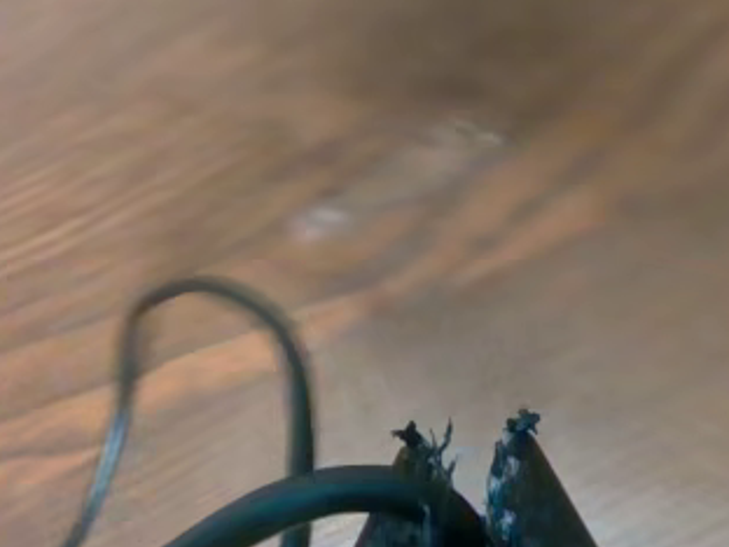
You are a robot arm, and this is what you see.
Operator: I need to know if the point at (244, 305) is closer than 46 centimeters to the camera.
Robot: yes
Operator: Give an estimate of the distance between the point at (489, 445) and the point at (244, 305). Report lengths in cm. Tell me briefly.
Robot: A string stretched from the point at (489, 445) to the point at (244, 305) would measure 10.3 centimeters.
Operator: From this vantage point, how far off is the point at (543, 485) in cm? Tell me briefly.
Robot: The z-distance from the camera to the point at (543, 485) is 8.0 centimeters.
